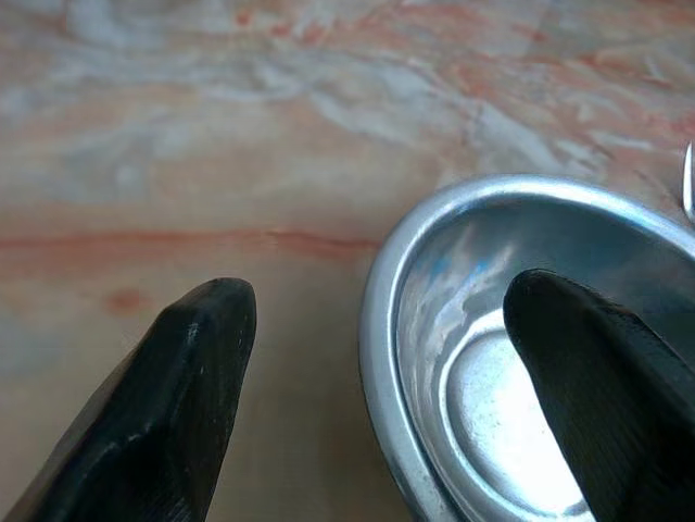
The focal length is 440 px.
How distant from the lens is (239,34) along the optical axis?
22.7cm

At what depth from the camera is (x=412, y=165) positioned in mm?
187

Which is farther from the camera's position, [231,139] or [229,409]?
[231,139]

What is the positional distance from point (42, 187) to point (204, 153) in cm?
5.5

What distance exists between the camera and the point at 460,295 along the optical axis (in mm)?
137

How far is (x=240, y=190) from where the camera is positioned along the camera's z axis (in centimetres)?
16.2

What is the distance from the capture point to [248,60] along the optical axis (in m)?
0.214

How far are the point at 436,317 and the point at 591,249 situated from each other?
0.173ft

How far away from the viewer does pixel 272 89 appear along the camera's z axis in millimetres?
203

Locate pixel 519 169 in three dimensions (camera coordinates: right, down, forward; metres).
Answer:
(0.076, -0.042, 0.200)

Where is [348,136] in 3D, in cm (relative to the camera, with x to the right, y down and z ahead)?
(-0.2, -5.5, 19.2)

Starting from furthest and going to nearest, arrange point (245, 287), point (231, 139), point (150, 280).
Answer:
1. point (231, 139)
2. point (150, 280)
3. point (245, 287)

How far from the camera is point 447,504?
0.235 feet

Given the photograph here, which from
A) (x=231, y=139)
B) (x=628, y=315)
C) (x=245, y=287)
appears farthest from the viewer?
(x=231, y=139)

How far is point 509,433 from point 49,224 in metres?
0.155

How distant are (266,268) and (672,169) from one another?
209 mm

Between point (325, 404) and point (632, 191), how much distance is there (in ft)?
0.577

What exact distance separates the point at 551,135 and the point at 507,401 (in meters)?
0.150

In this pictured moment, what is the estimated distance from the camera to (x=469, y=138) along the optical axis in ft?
0.679

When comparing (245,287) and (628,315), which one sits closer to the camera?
(628,315)

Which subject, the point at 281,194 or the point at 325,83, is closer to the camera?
the point at 281,194

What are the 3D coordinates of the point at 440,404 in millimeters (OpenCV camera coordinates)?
(25, 40, 125)

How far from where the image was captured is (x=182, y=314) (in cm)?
7.3
